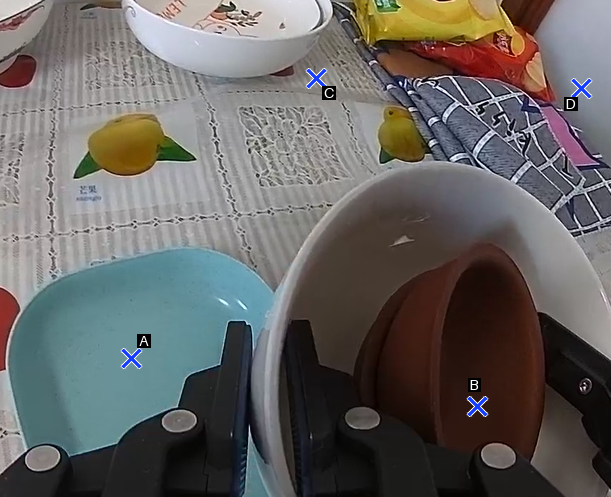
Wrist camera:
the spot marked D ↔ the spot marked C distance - 0.482 metres.
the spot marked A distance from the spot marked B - 0.174 metres.
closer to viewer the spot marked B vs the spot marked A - The spot marked B.
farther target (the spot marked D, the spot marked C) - The spot marked D.
